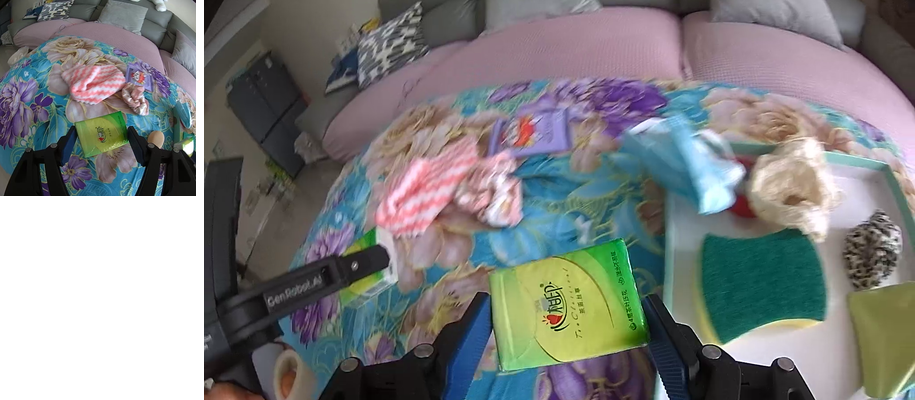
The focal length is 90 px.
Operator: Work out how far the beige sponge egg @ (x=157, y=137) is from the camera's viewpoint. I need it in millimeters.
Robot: 177
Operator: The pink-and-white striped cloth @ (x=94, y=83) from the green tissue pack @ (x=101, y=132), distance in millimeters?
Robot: 141
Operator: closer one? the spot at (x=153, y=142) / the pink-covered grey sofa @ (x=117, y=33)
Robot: spot at (x=153, y=142)
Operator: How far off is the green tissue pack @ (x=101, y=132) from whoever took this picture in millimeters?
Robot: 106
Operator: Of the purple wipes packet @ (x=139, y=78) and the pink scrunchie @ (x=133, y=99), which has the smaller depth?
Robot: pink scrunchie
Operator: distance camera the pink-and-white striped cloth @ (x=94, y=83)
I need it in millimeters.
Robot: 222
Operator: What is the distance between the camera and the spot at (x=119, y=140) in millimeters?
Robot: 105
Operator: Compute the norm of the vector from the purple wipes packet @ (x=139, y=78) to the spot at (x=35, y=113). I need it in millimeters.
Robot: 300
